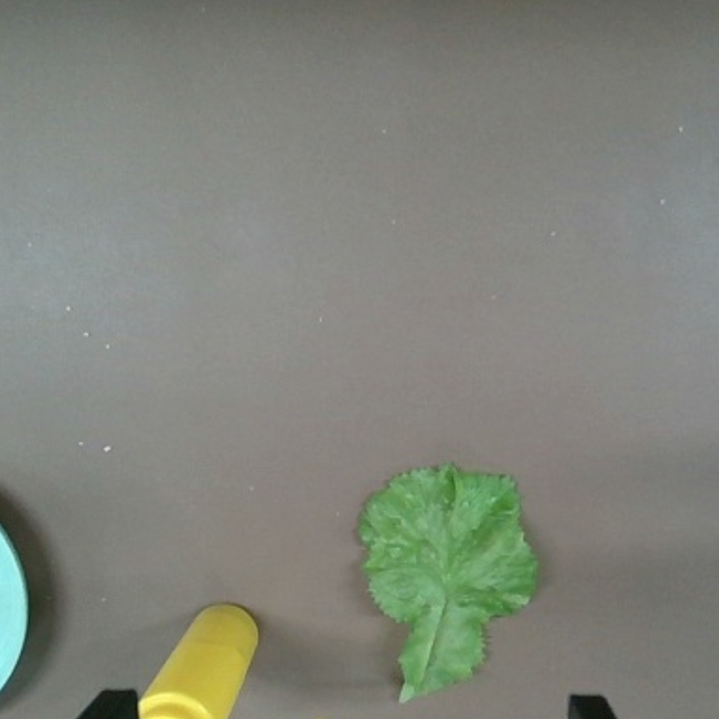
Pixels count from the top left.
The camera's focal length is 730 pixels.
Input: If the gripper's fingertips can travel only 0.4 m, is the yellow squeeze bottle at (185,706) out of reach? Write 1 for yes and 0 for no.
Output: 0
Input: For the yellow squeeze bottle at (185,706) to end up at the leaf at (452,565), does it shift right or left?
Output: right
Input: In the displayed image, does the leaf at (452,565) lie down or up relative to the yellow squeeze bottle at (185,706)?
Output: up
